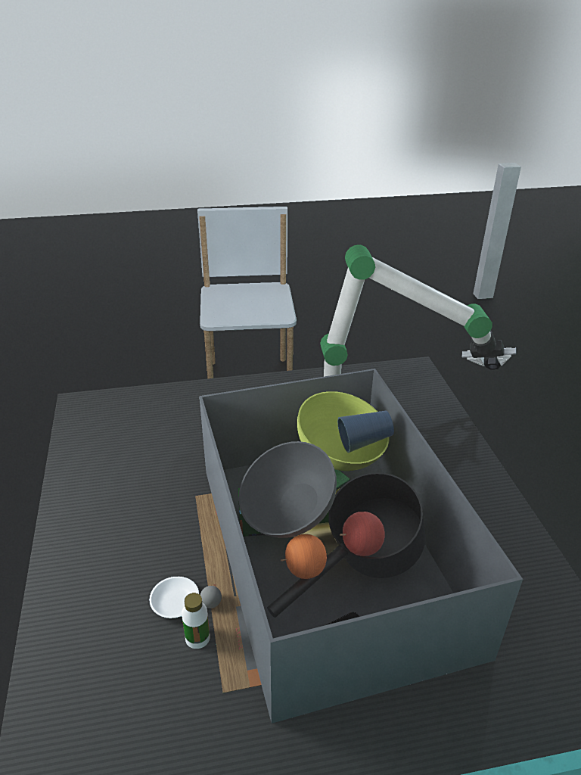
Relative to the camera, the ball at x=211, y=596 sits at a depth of 4ft.
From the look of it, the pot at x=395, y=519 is 4ft from the camera.
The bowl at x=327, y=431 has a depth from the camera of 5ft.
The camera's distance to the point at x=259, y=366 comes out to 11ft.
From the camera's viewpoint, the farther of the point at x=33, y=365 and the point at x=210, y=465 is the point at x=33, y=365.
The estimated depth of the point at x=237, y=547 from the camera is 4ft.
